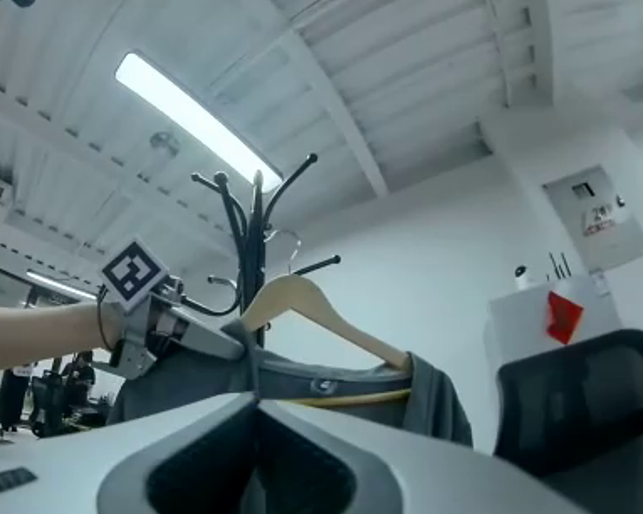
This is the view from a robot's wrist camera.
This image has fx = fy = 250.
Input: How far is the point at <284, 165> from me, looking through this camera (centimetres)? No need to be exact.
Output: Approx. 196 cm
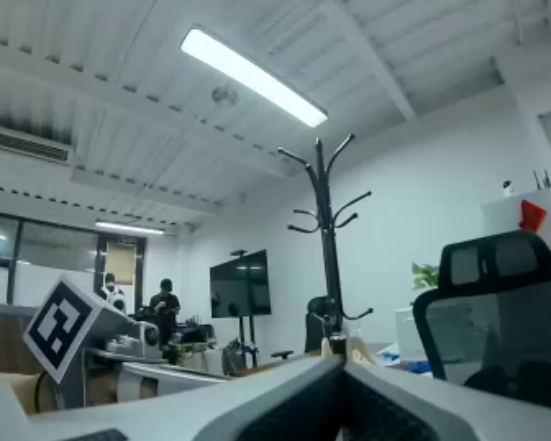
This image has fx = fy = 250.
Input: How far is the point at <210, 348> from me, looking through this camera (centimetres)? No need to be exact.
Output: Approx. 344 cm
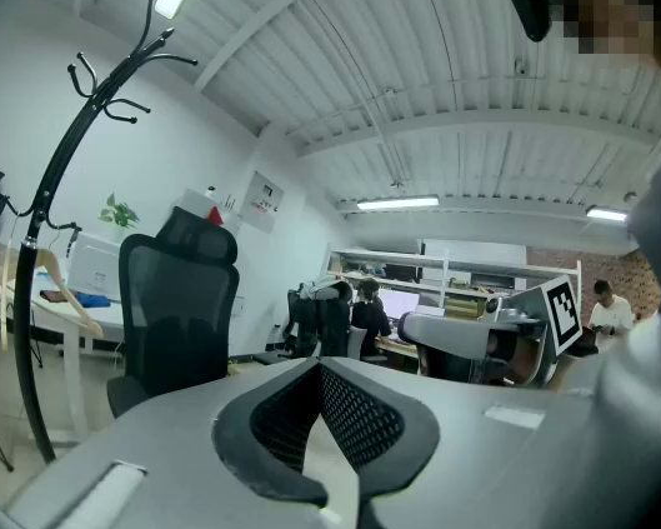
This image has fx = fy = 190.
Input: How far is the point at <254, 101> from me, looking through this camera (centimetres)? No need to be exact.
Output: Approx. 157 cm
